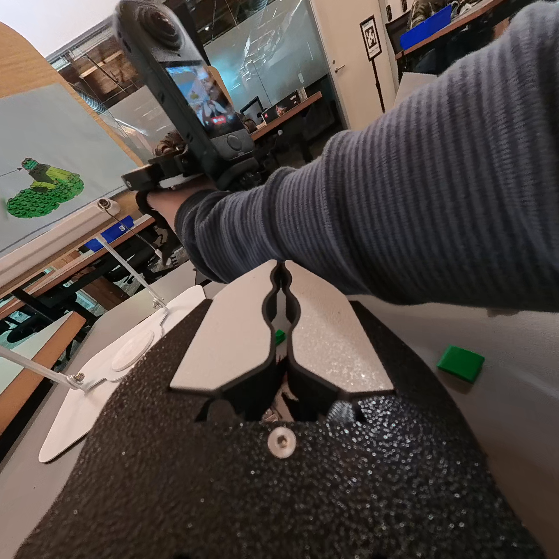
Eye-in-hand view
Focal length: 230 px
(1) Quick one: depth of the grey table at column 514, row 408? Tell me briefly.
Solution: Maybe 110 millimeters.
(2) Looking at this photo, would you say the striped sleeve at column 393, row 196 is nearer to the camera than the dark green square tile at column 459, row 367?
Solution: yes
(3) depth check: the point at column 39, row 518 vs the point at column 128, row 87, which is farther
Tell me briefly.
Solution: The point at column 128, row 87 is more distant.
